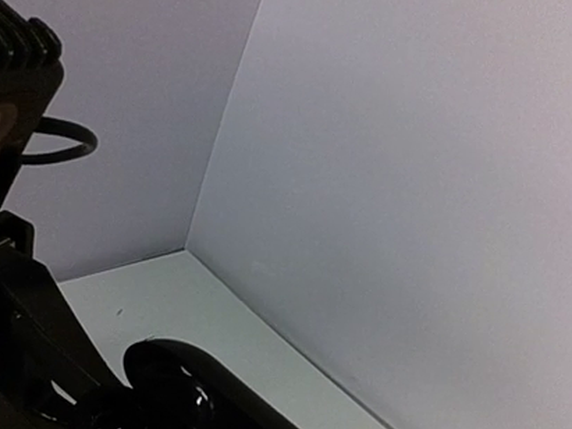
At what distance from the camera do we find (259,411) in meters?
0.110

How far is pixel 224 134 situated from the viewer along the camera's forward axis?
0.756m

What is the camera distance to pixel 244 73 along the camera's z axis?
71.2cm

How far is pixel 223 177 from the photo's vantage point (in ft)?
2.527

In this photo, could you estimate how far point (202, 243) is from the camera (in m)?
0.826

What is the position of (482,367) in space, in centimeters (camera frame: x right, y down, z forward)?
(24.4, 18.6, 53.8)

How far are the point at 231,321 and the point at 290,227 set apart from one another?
168 millimetres

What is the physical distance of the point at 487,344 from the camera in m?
0.530

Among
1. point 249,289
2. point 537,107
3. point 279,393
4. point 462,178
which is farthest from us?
point 249,289

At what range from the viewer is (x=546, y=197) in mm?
468

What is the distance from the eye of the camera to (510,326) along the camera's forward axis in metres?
0.511

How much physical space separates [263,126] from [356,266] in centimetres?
24.7

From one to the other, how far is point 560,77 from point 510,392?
14.72 inches

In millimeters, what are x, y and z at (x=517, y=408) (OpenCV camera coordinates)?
(288, 237, 513)

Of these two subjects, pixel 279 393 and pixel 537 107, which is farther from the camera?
pixel 279 393

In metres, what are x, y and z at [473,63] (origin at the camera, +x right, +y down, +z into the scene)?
(0.210, -0.174, 0.497)

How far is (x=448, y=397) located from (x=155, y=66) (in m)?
0.587

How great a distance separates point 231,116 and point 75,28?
0.302 m

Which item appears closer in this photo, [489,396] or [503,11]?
[503,11]

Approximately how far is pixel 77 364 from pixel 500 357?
1.735 ft

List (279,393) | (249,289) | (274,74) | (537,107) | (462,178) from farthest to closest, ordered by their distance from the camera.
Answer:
(249,289), (274,74), (279,393), (462,178), (537,107)

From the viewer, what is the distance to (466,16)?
49.2cm

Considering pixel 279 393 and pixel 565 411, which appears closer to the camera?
pixel 565 411
